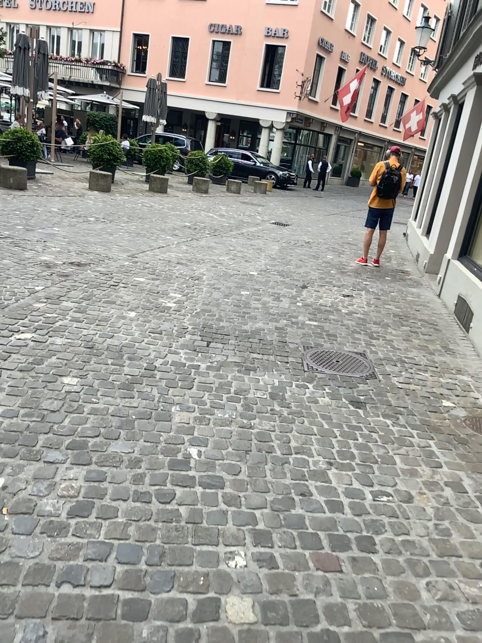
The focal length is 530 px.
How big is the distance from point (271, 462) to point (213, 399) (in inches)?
26.0

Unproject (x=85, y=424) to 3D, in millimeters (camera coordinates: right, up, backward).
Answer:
(-742, -527, -2562)

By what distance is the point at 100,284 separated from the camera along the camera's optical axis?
4.94 meters

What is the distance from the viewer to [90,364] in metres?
3.24

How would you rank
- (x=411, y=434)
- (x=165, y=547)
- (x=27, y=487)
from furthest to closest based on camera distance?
(x=411, y=434)
(x=27, y=487)
(x=165, y=547)

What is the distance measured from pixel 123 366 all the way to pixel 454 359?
103 inches

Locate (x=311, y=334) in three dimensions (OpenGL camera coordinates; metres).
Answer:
(0.58, -0.16, -4.38)

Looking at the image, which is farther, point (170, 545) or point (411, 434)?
point (411, 434)

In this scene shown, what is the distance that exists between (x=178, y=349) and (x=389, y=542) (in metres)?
2.03

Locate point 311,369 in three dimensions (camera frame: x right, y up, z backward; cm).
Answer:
(49, -37, -366)

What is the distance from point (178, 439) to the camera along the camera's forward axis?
2541mm

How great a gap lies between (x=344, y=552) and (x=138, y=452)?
98 cm

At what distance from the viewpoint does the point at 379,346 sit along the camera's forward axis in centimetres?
433

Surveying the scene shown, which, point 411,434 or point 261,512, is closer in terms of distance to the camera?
point 261,512

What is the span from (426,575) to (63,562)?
4.06 ft

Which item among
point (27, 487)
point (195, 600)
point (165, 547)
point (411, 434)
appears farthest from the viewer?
point (411, 434)

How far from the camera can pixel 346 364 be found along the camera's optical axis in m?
3.84

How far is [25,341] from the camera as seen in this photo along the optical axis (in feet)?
11.3

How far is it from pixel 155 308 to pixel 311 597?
10.0ft

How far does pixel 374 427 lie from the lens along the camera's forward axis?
293 cm

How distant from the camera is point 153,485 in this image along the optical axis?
7.13 ft

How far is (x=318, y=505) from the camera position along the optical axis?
219 centimetres
